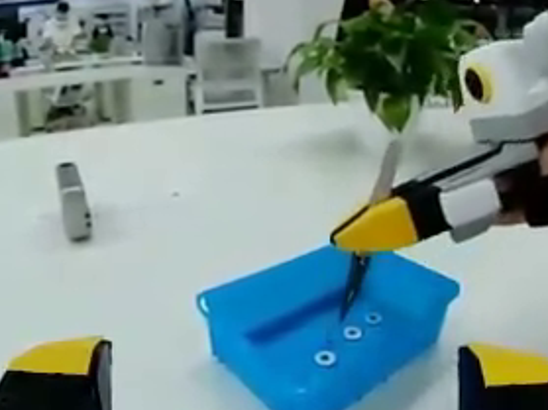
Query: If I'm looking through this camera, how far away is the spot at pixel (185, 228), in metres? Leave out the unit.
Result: 0.514
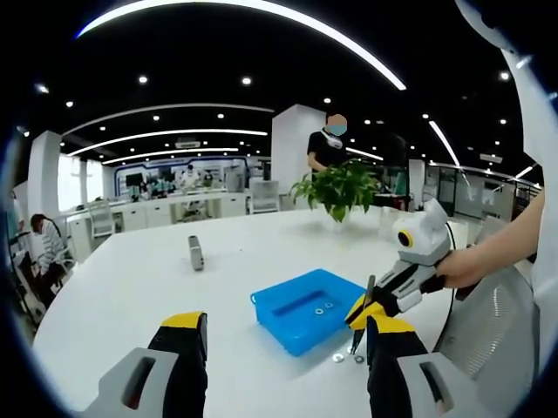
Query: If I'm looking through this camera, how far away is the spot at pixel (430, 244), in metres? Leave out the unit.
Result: 0.180
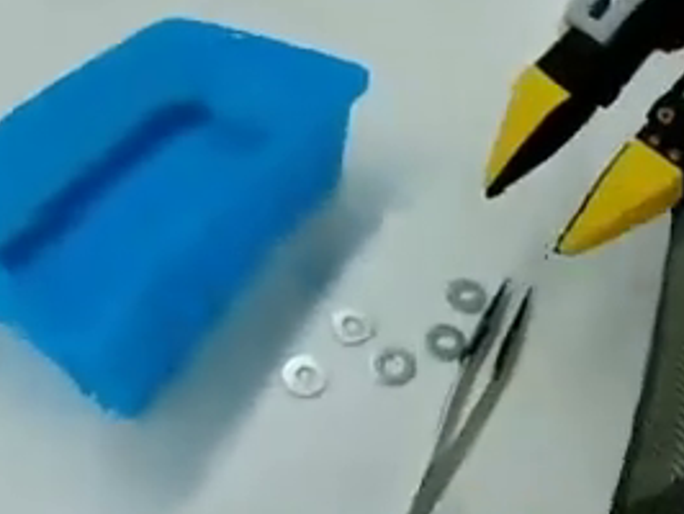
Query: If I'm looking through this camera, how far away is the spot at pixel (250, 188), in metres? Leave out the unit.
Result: 0.178
